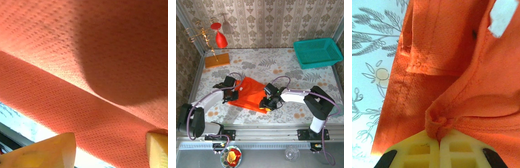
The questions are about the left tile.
Question: Figure out the distance from the fingertips to the t-shirt at (114, 32).
Answer: 6.0 centimeters

